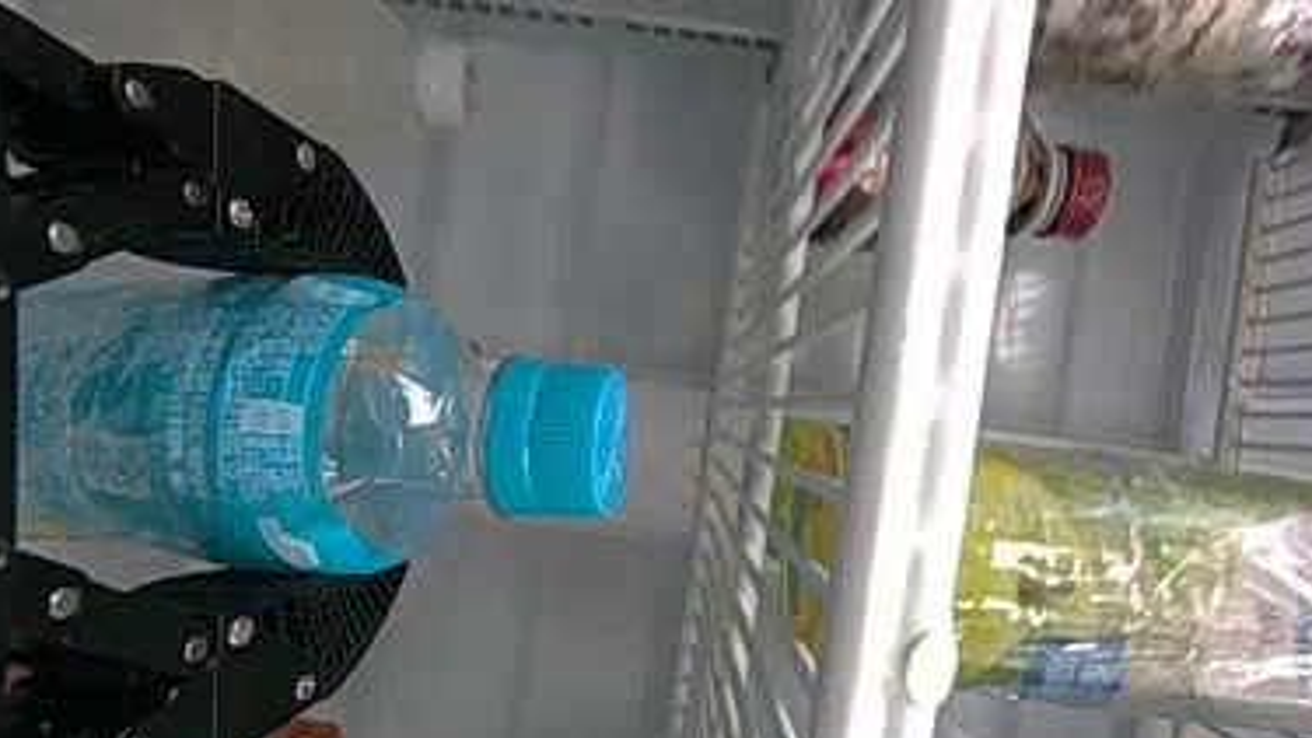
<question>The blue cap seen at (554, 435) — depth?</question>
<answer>14.5 centimetres</answer>
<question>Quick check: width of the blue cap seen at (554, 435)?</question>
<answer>3.0 centimetres</answer>
